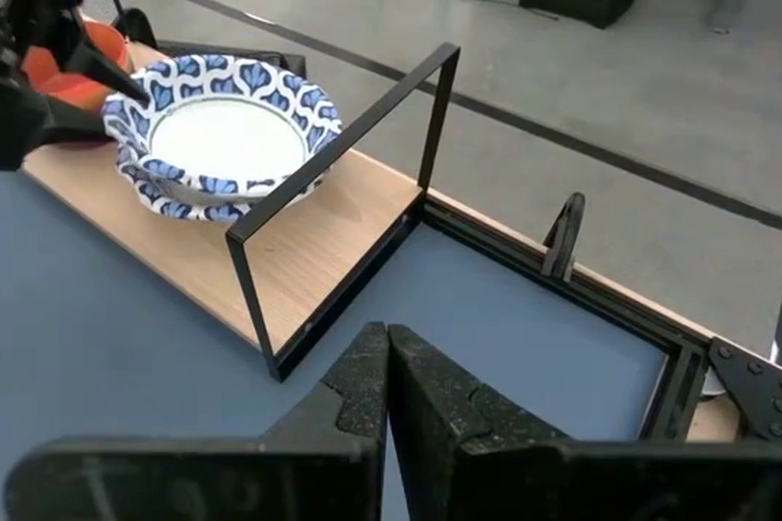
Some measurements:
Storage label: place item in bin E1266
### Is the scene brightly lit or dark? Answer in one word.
Bright

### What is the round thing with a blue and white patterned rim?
It is a bowl or dish with a wide, wavy rim.

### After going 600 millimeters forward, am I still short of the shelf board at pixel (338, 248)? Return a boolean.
False

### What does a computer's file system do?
It organises how files are stored and found on a drive.

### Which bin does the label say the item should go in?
Bin E1266

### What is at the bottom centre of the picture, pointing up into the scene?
Black gripper fingers

